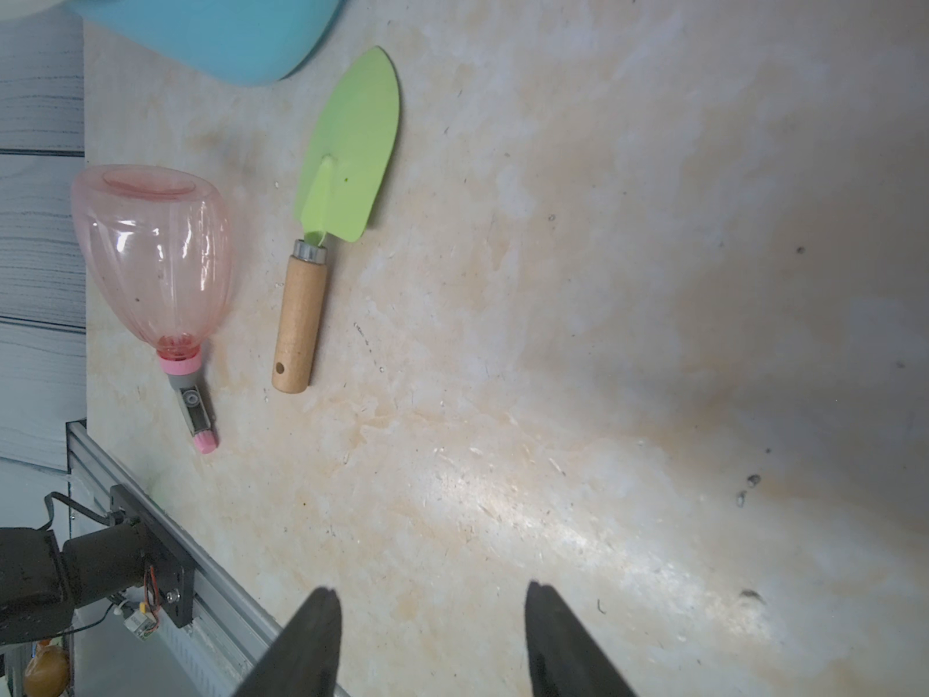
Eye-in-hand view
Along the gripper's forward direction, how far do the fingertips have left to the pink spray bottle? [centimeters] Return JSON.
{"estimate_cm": 17.9}

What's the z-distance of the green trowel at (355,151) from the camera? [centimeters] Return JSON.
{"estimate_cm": 20.9}

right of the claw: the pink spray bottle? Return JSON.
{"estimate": false}

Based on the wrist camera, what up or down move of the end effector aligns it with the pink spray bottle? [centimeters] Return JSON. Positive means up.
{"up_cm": 4.0}

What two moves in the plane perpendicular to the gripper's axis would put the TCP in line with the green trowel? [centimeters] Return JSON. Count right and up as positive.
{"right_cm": -4.4, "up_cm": 9.2}

